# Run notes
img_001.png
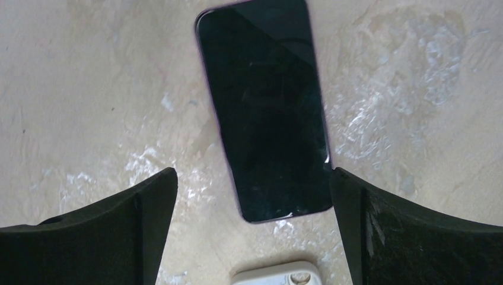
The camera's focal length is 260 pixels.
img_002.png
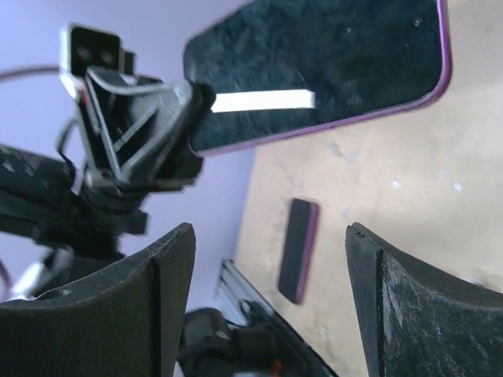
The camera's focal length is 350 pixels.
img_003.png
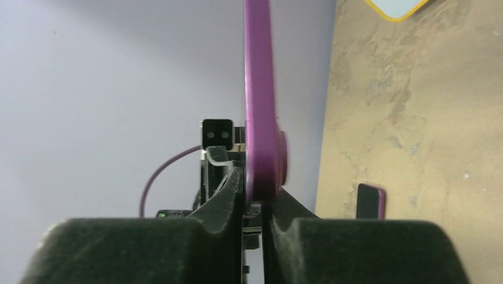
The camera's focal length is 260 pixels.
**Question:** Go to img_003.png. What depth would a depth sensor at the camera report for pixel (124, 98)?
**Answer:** 64.1 cm

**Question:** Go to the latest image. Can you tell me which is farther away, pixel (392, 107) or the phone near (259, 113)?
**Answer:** Pixel (392, 107)

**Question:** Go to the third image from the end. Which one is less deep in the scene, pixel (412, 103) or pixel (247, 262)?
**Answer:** Pixel (412, 103)

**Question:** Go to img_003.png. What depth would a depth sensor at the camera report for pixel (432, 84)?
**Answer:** 33.6 cm

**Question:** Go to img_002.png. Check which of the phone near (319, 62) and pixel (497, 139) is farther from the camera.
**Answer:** Pixel (497, 139)

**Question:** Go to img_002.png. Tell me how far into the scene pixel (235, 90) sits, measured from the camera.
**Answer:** 17.6 cm

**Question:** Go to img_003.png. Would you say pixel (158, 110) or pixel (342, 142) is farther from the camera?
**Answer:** Pixel (158, 110)

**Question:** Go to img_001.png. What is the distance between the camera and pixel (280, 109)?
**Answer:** 17.3 cm

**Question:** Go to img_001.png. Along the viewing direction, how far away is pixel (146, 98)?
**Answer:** 17.6 cm

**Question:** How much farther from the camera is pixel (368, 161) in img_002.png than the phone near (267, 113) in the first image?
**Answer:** 21.8 cm

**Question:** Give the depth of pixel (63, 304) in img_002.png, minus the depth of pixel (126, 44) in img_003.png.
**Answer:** -57.0 cm

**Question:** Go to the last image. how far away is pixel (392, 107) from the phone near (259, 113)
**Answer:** 41.0 cm

